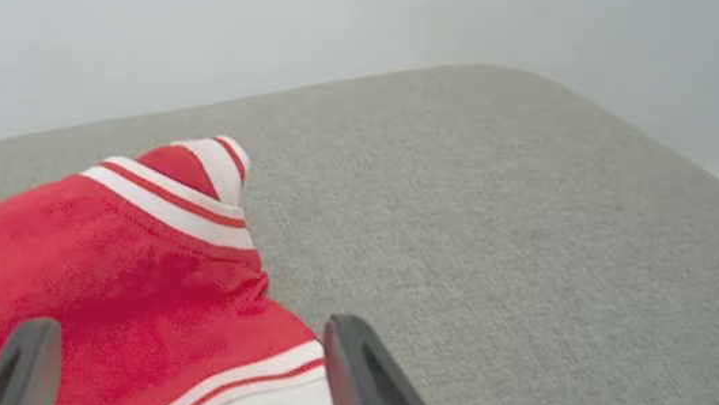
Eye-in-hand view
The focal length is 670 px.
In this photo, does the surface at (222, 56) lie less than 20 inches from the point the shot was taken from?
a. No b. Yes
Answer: a
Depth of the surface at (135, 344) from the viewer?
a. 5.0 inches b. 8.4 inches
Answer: b
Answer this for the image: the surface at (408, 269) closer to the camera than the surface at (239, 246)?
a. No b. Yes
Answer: a
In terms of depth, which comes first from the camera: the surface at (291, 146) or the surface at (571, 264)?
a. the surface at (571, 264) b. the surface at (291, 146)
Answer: a
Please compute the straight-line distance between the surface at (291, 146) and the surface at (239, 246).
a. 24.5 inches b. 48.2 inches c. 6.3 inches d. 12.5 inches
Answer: c
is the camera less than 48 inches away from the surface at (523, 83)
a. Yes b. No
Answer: a
